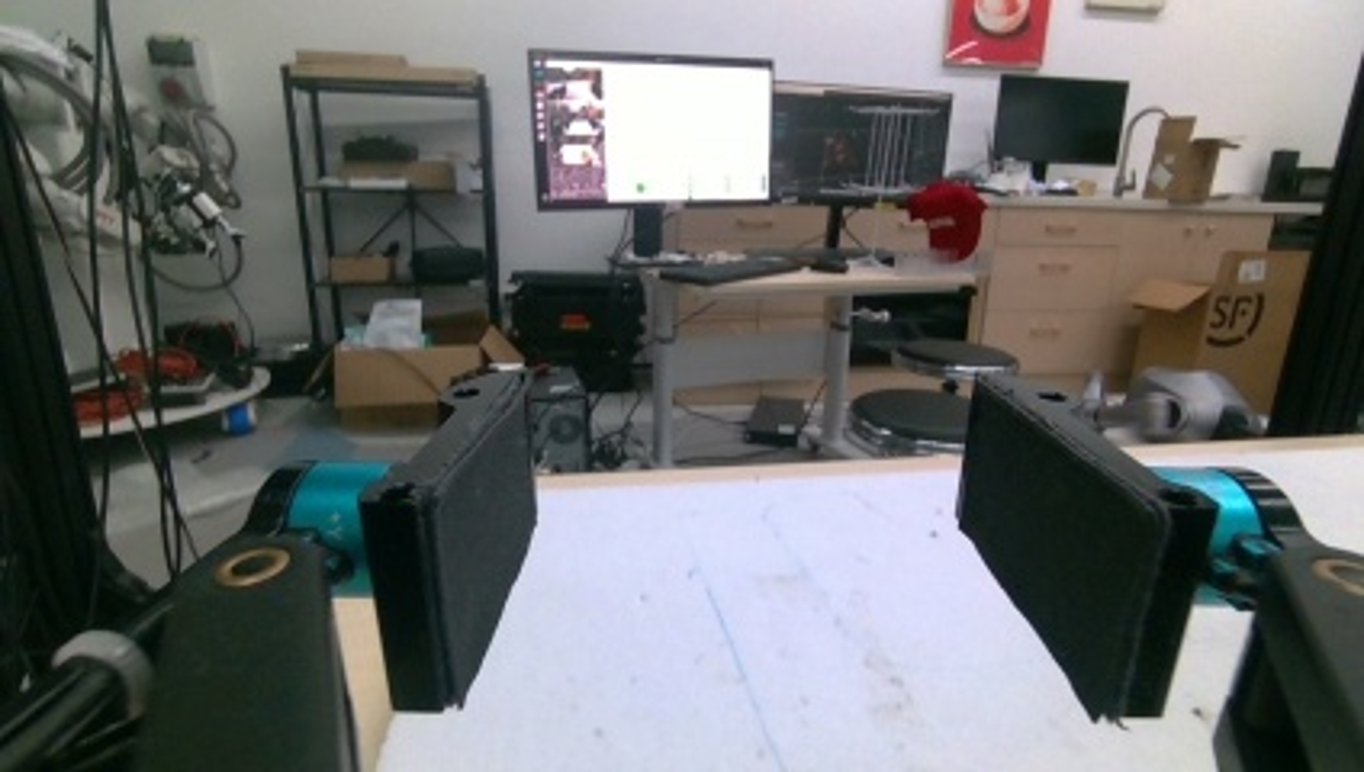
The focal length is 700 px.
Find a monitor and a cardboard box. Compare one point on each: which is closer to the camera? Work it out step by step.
Monitor: pixel (651, 130), depth ≈ 171.8 cm
Cardboard box: pixel (1217, 316), depth ≈ 263.1 cm
Depths: 171.8 < 263.1
Closer to the camera: monitor
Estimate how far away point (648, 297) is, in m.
2.842
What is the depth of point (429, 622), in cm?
7.3
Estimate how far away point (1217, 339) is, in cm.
265.3
